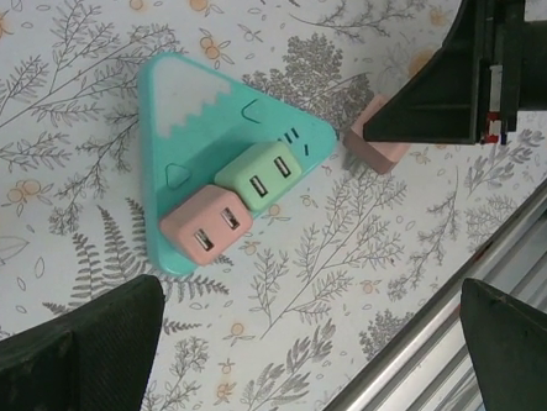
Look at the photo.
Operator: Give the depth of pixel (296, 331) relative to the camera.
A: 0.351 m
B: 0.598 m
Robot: A
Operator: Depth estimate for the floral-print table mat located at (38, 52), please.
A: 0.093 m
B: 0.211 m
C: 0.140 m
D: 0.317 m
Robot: D
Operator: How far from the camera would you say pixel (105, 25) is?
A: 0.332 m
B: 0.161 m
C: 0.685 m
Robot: A
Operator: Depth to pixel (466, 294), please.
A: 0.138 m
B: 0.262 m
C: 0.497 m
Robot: A
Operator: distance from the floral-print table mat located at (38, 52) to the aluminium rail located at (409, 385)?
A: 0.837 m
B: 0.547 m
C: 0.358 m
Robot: C
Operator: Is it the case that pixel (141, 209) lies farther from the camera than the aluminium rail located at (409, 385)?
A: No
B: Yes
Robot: A
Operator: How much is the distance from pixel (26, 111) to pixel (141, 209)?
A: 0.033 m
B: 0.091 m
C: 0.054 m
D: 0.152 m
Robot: B
